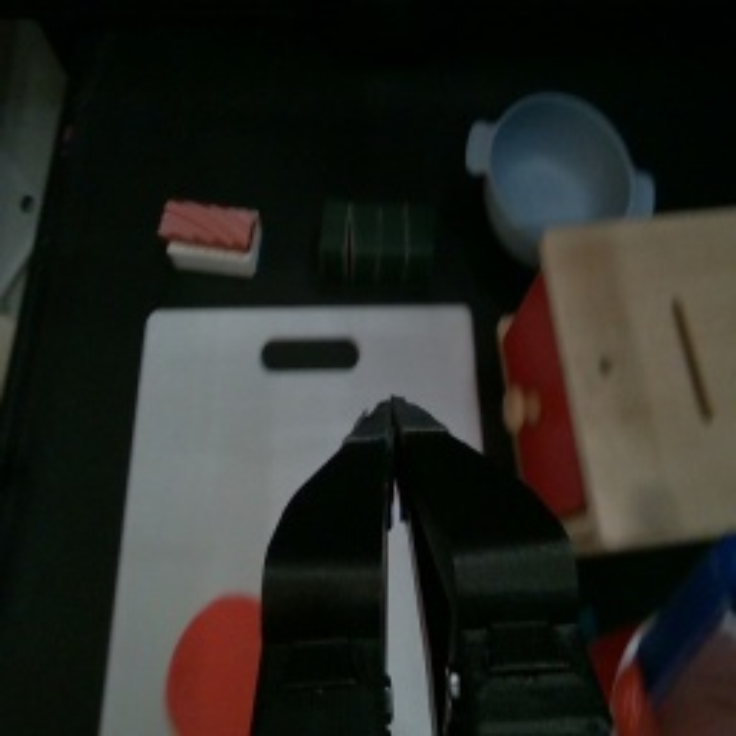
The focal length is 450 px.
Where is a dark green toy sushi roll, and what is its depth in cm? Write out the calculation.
Pixel: (375, 231)
Edges: (321, 243), (436, 248)
Size in the image = √((436 - 321)² + (248 - 243)²) = 115 px
Actual size ≈ 9.3 cm
Depth = focal length × actual size / size in the image = 450 × 9.3 / 115 = 36.4 cm
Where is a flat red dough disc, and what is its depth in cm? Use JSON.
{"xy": [208, 668], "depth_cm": 29.8}
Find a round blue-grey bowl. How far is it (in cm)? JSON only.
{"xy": [562, 165], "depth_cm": 40.8}
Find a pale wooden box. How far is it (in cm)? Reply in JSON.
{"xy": [659, 340], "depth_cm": 26.2}
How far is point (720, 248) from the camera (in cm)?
28.1
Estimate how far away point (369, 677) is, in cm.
6.7
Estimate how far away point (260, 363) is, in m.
0.36
